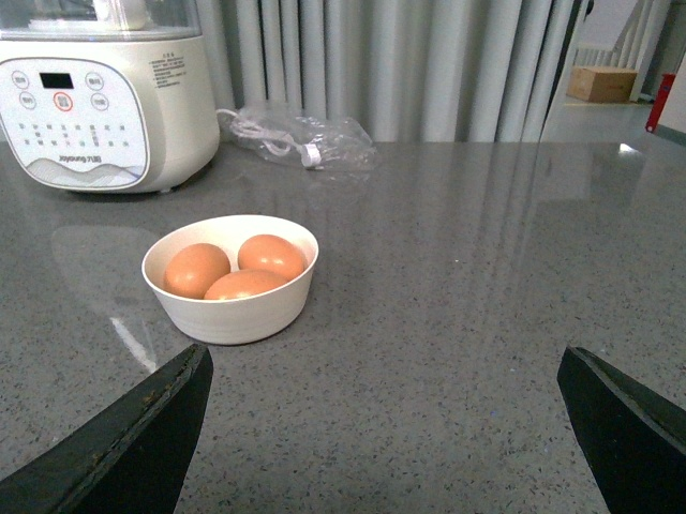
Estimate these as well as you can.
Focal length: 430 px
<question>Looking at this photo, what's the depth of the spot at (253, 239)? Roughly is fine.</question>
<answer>0.32 metres</answer>
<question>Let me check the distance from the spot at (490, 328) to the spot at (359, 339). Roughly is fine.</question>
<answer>0.09 metres</answer>
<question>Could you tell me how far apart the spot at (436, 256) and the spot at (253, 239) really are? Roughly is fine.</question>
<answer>0.16 metres</answer>
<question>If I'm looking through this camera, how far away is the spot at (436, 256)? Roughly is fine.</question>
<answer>0.38 metres</answer>
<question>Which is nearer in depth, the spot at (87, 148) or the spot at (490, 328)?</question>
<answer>The spot at (490, 328)</answer>
